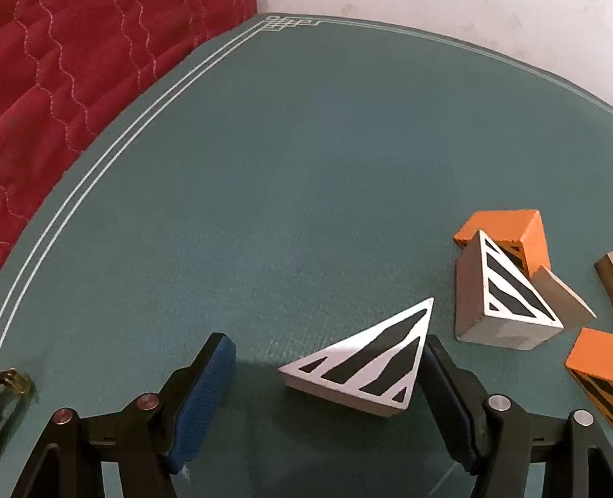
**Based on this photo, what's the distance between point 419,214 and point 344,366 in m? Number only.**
0.099

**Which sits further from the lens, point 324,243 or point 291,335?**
point 324,243

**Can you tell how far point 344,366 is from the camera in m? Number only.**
0.089

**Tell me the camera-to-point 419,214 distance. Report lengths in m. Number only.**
0.158

